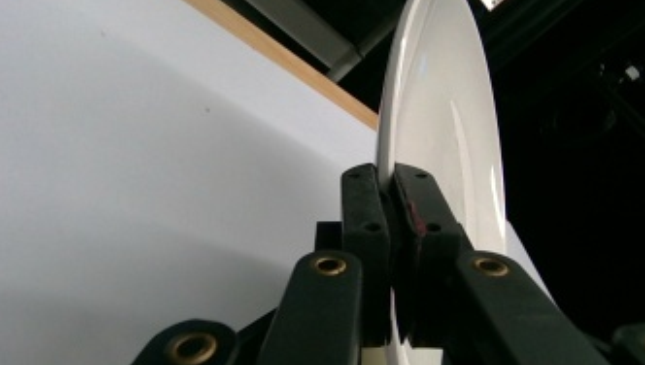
the depth at the point at [372, 247]?

Around 3.2 inches

Could you estimate how far the point at [302, 78] is from the camera?

Around 18.6 inches

How much is the distance from the point at [212, 138] to the point at [92, 319]?

Around 5.2 inches

Measure the straight-line distance from the point at [372, 247] to the point at [302, 78].

Around 16.3 inches

What depth does the camera see the point at [92, 319] at?

Around 6.0 inches

